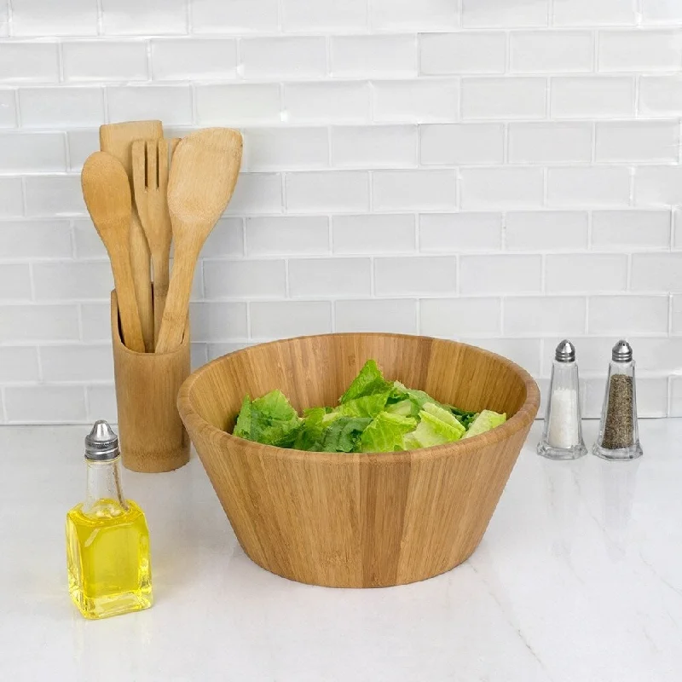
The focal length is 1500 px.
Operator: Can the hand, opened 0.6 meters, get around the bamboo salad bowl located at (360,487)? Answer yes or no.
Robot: yes
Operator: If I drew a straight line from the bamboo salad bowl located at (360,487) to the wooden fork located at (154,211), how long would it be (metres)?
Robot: 0.43 meters
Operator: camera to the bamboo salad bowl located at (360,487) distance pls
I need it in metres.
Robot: 1.19 meters
